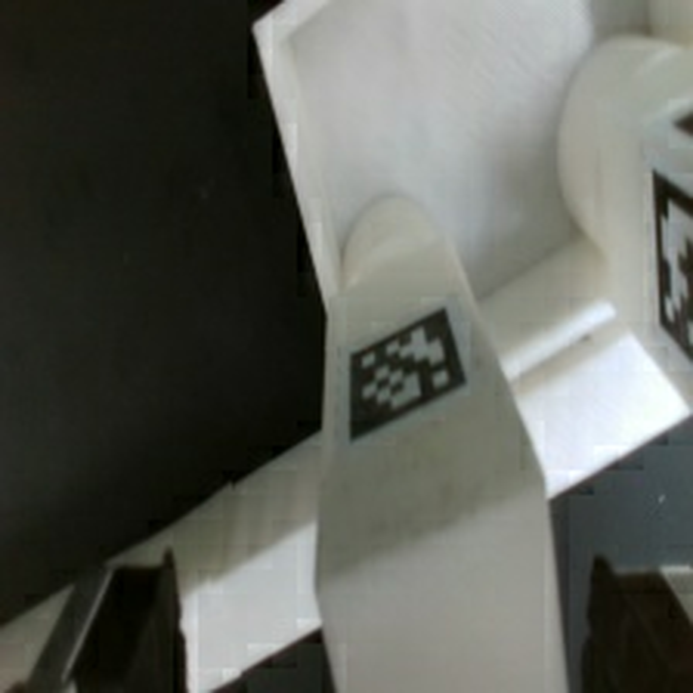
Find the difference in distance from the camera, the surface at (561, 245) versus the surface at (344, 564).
Roughly 84 mm.

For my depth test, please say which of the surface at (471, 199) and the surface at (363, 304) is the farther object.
The surface at (471, 199).

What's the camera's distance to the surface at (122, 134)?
Roughly 143 mm.

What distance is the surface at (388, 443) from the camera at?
Roughly 78 mm.

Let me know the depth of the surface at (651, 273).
Roughly 105 mm.

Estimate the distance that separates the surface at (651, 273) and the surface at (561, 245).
Roughly 45 mm.

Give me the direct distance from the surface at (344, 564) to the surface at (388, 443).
Roughly 16 mm.

